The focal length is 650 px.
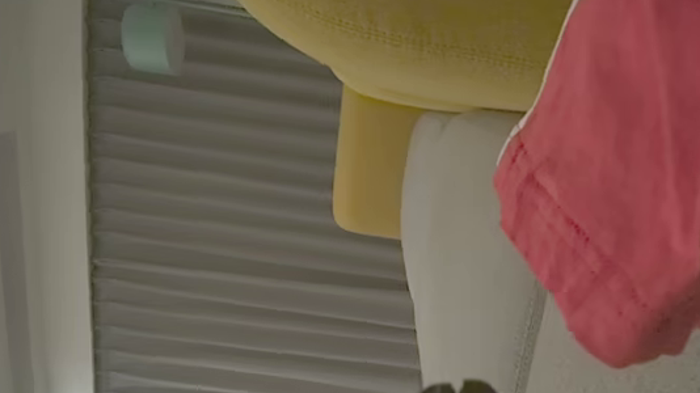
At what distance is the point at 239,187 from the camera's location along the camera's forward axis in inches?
158.41

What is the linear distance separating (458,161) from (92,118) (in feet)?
10.79

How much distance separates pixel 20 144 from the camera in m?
3.94

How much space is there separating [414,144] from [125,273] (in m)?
2.31

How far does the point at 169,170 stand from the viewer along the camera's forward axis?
4038 millimetres

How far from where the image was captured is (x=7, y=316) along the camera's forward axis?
3825 mm

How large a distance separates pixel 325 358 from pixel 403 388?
535 mm

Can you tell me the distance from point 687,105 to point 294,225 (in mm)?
3934

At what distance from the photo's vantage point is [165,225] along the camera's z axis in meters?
4.07

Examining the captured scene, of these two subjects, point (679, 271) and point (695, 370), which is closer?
point (679, 271)

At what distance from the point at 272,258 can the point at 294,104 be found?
35.57 inches

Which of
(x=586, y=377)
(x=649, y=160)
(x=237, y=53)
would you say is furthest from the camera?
(x=237, y=53)

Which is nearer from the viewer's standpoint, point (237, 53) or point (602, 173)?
point (602, 173)

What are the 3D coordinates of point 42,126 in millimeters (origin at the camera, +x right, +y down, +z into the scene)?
(-1671, -351, 4006)

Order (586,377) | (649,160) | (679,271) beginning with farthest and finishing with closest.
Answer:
(586,377)
(649,160)
(679,271)

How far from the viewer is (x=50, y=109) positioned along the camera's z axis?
3996mm

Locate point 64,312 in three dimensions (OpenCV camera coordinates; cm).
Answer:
(-171.5, 71.4, 413.2)

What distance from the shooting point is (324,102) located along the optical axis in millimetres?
3932

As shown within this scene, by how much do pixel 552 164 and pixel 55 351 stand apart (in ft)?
14.79

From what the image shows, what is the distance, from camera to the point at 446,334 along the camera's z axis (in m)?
0.91

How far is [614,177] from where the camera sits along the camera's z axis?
153mm

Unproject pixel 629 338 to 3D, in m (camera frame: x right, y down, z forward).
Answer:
(0.059, 0.029, 0.127)

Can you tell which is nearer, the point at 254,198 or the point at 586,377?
the point at 586,377
